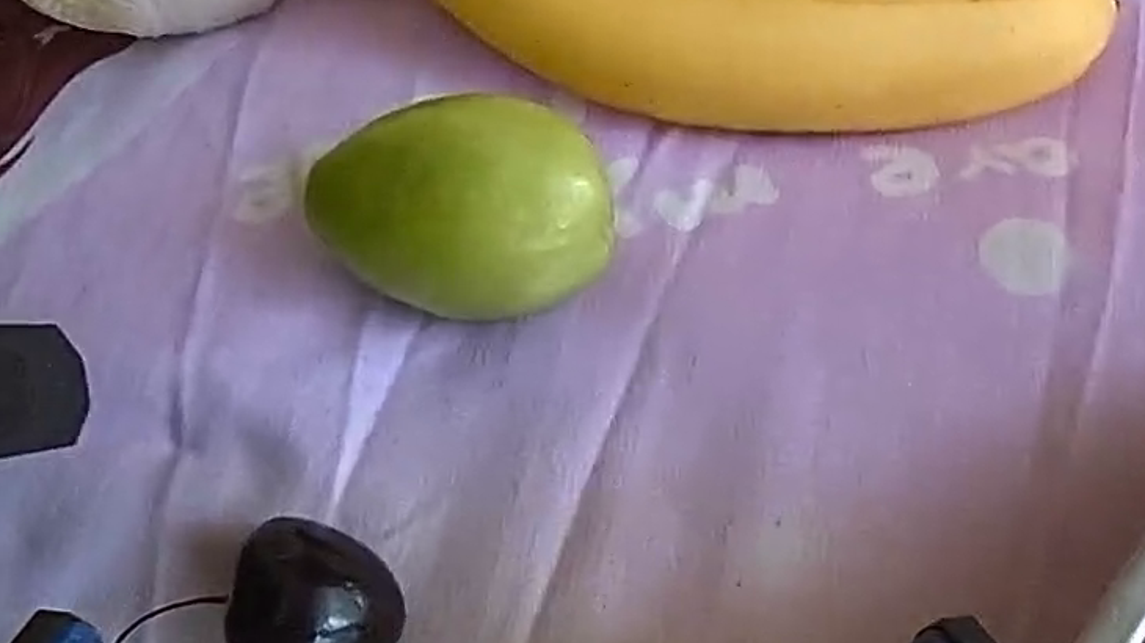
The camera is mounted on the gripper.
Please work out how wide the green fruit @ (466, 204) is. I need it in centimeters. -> 5.2 cm
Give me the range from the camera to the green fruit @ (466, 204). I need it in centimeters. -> 15.3 cm
